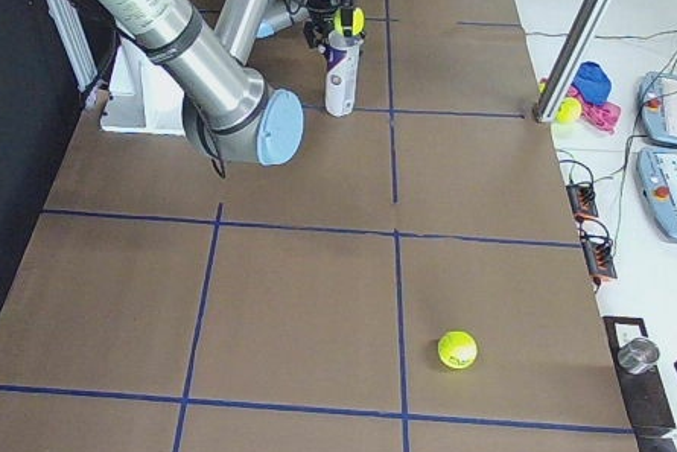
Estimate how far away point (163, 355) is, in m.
1.07
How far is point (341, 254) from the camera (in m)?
1.21
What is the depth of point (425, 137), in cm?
140.6
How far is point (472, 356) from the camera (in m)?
1.03
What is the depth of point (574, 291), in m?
1.15
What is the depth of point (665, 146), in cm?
150.5
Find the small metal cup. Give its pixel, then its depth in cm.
(636, 355), 107.9 cm
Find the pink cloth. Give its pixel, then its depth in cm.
(606, 116), 157.3 cm
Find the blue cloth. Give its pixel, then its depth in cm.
(591, 79), 167.1 cm
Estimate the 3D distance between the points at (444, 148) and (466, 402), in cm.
64.5
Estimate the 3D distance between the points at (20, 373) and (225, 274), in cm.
42.9
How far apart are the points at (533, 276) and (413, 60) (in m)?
0.73
